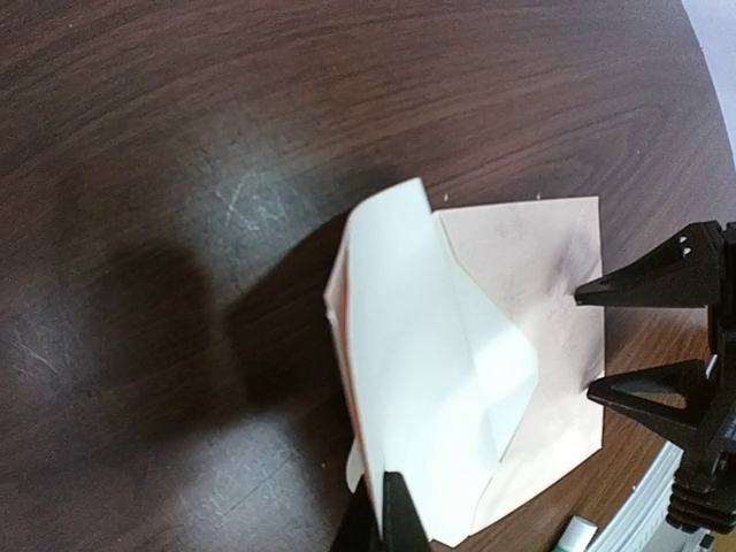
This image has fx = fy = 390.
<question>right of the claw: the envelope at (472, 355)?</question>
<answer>yes</answer>
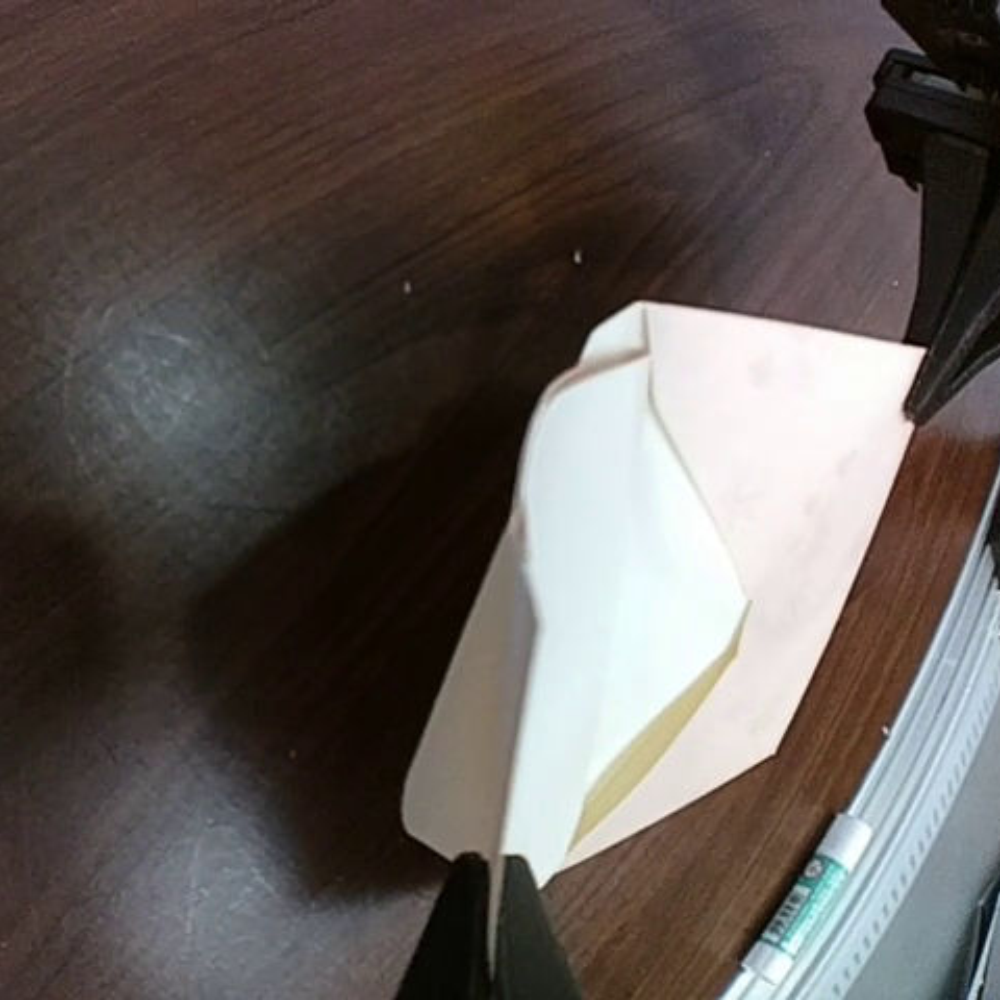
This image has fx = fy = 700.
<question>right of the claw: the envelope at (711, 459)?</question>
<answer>yes</answer>
